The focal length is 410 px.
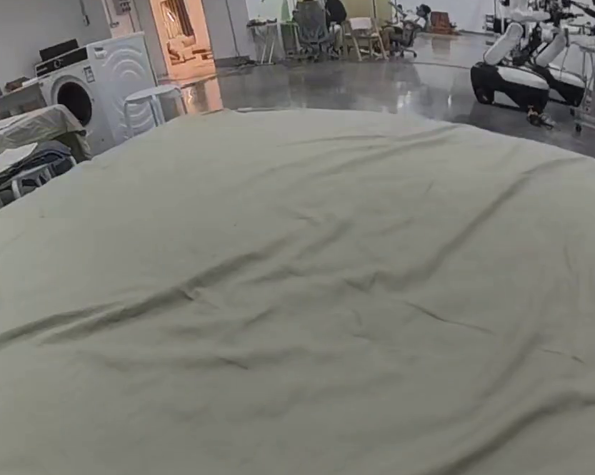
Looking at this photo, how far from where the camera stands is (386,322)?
0.349 meters

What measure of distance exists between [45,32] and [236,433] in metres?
8.267

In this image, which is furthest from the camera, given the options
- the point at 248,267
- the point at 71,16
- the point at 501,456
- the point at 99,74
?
the point at 71,16

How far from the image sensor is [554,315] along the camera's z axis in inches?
13.86

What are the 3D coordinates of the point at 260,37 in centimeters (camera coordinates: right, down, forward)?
(-50.6, -366.5, 697.4)

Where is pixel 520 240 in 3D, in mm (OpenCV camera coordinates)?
(279, -12, 475)

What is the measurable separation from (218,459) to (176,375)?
91 millimetres

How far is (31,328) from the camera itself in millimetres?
371

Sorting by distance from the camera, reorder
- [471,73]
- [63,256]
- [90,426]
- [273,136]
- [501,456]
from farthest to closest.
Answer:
[471,73]
[273,136]
[63,256]
[90,426]
[501,456]

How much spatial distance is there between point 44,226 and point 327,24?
700.0cm

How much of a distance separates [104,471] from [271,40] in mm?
7778

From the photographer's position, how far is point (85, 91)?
2421mm

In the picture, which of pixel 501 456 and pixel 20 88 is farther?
pixel 20 88

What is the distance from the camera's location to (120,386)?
0.294 meters

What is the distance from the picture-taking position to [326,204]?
22.32 inches

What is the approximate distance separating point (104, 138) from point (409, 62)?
5.511 metres

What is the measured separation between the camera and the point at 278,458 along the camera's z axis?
0.235 meters

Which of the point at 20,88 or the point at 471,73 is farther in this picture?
the point at 471,73

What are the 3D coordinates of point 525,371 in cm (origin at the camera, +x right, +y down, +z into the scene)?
(19.1, 9.5, 29.3)

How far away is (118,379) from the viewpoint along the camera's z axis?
301 millimetres

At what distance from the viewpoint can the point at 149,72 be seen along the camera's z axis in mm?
2786

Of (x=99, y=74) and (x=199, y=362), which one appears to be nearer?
(x=199, y=362)

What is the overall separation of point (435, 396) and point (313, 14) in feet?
23.762
